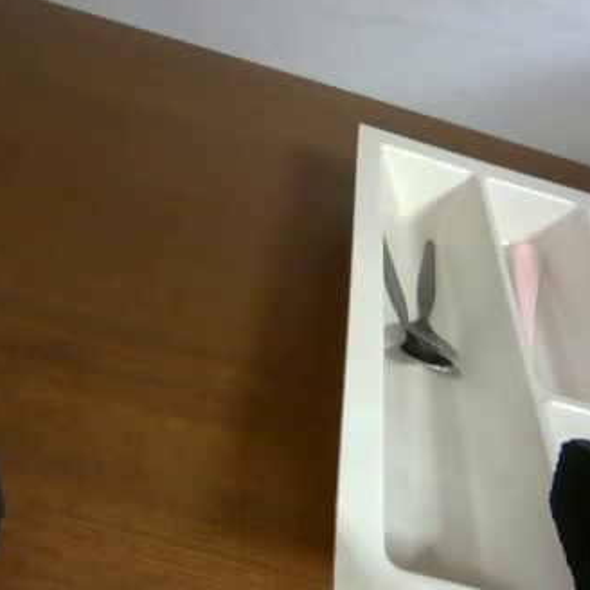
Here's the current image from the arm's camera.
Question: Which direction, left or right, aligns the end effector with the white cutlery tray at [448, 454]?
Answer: right

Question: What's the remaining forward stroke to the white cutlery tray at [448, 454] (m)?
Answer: 0.152 metres

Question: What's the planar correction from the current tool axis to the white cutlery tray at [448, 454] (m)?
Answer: 0.085 metres to the right / 0.142 metres down

